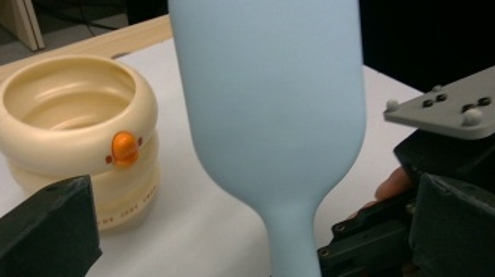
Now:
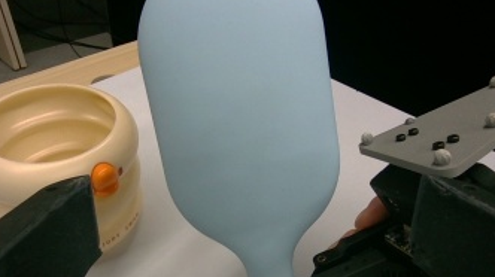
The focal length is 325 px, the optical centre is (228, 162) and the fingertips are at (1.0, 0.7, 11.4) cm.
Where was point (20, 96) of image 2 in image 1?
[43, 65]
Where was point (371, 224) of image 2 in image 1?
[392, 194]
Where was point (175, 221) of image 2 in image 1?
[194, 193]
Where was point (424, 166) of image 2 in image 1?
[452, 127]
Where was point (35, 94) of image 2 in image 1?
[57, 65]
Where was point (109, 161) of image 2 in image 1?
[129, 131]
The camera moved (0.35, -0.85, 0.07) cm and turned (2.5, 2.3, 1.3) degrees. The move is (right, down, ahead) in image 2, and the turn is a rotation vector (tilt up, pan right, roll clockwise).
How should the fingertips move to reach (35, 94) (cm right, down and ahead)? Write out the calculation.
Match in image 1: (57, 65)
Lens distortion: small
With the camera's turn undone = (57, 65) rotated by (-2.5, -2.3, -1.3) degrees = (40, 82)
Shift in y = 82 - 94 = -12 px
Pixels from centre = 82 - 162 = -80 px
Depth = (focal length * move down - pixels from centre * move ahead) / shift = (325 * (-0.85) - (-80) * 0.07) / (-12) = (-276.25 - (-5.6)) / (-12) = -270.65 / (-12) = 22.6 cm
Right of the camera ≈ -13.6 cm
Down from the camera ≈ -4.8 cm
From the fingertips = (right, down, depth) - fingertips = (-13.6, -4.8, 22.6) - (1.0, 0.7, 11.4) = (-14.6, -5.5, 11.2) cm
Between the fingers? no
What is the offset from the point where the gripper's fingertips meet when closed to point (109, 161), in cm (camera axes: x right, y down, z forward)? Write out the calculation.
Match in image 1: (129, 131)
Lens distortion: small
With the camera's turn undone = (129, 131) rotated by (-2.5, -2.3, -1.3) degrees = (114, 147)
Shift in y = 147 - 161 = -14 px
Pixels from centre = 147 - 162 = -15 px
Depth = (focal length * move down - pixels from centre * move ahead) / shift = (325 * (-0.85) - (-15) * 0.07) / (-14) = (-276.25 - (-1.05)) / (-14) = -275.2 / (-14) = 19.7 cm
Right of the camera = (x - centre x) * depth / focal length = (109 - 228) * 19.7 / 325 = -7.2 cm
Down from the camera = (y - centre y) * depth / focal length = (161 - 162) * 19.7 / 325 = -0.1 cm
From the fingertips = (right, down, depth) - fingertips = (-7.2, -0.1, 19.7) - (1.0, 0.7, 11.4) = (-8.2, -0.8, 8.3) cm
Between the fingers? no
